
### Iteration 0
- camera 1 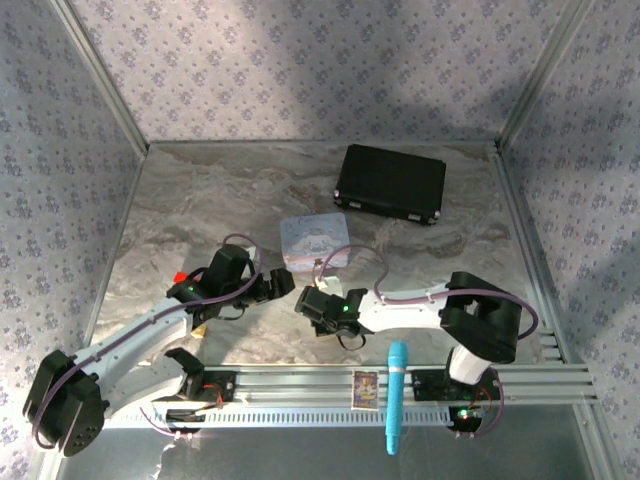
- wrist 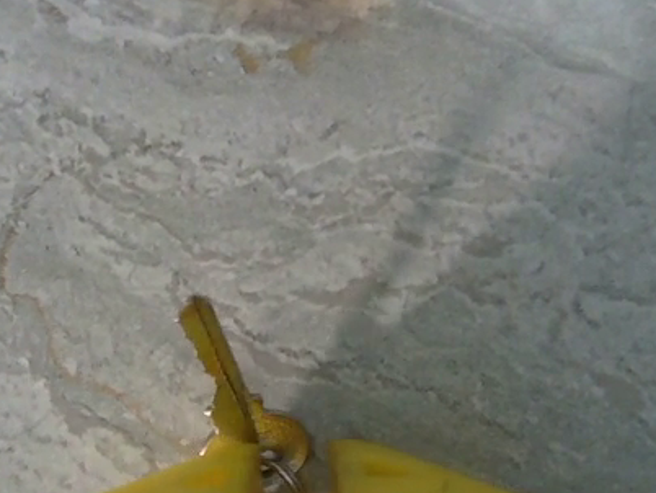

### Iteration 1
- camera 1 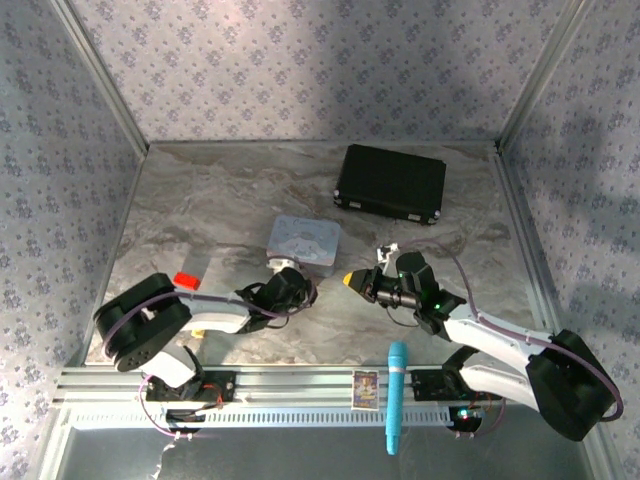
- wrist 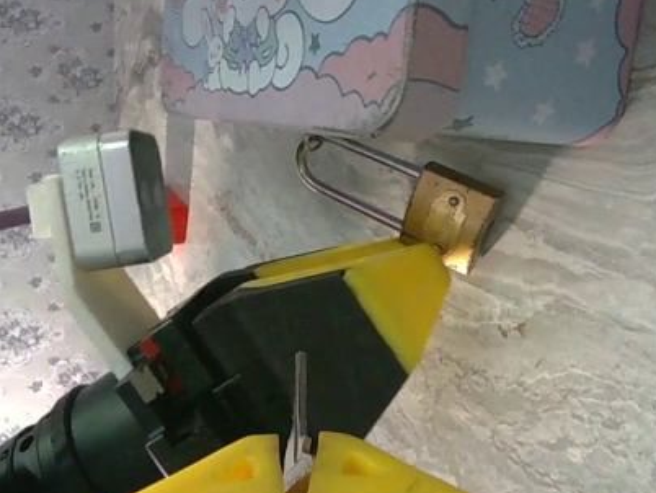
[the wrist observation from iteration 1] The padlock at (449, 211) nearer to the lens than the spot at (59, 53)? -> yep
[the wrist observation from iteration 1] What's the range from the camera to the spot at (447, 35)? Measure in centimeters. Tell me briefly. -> Around 13.3 cm.
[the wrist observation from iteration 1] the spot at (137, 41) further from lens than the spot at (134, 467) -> yep
